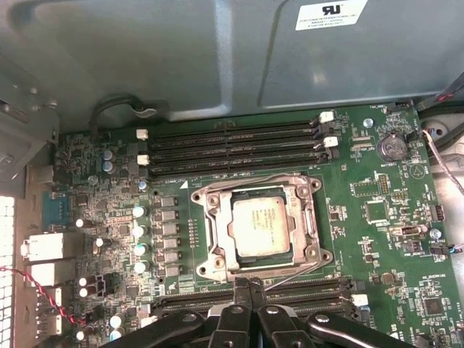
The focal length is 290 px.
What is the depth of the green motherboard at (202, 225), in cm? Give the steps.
True size ≈ 30.6 cm
Opposite edges: (43, 225), (443, 225)
Apparent size = 443 − 43 = 400 px
Depth = focal length × true size / apparent size = 290 × 30.6 / 400 = 22.2 cm
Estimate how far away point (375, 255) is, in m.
0.217
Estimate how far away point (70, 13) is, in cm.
12.1
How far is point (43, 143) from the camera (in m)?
0.182
